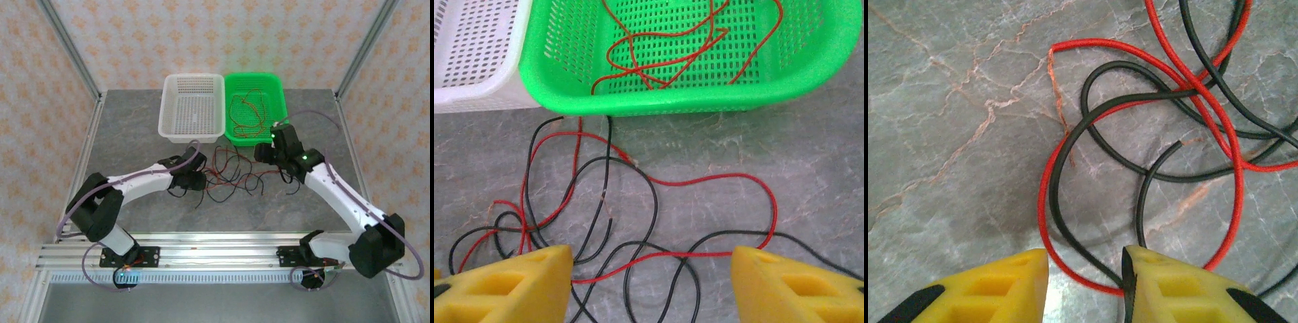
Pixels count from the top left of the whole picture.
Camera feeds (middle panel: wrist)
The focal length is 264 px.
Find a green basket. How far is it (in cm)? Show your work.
Location: (703, 101)
Opposite edges: (521, 58), (847, 58)
Apparent size = 847 - 521 = 326 px
True size ≈ 24.8 cm
Distance from the camera = focal length * true size / apparent size = 264 * 24.8 / 326 = 20.1 cm
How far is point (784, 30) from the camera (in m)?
0.253
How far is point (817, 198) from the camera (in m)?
0.238
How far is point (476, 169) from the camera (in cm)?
33.1
